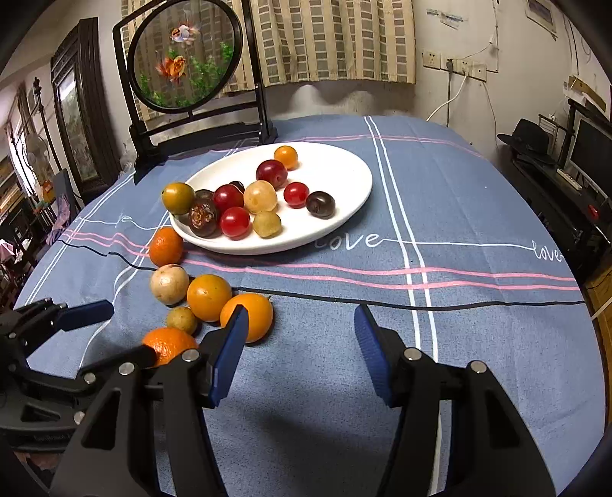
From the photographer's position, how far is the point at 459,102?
29.43 inches

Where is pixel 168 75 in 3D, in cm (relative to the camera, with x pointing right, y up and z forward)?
(-29.9, 38.7, 35.2)

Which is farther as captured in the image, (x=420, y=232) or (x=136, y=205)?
(x=136, y=205)

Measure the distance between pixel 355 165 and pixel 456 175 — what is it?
156 millimetres

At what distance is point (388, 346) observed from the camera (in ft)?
0.27

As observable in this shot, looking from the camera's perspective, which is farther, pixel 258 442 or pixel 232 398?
pixel 232 398

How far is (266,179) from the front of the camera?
11.40 inches

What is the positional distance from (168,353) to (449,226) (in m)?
0.27

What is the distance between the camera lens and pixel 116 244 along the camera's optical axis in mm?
256

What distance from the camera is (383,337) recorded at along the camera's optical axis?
0.09 metres

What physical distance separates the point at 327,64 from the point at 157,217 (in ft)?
2.87

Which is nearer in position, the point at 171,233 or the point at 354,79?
the point at 171,233

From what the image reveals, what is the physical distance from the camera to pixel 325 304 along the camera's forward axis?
172 mm

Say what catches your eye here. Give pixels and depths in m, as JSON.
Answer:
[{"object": "tablecloth", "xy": [478, 214], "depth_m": 0.217}]

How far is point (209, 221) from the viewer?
22.9cm

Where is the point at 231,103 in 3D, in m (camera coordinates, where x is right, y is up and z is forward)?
(-0.341, 0.704, 0.937)

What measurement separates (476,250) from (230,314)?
0.731 feet

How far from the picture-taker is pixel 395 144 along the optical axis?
14.42 inches
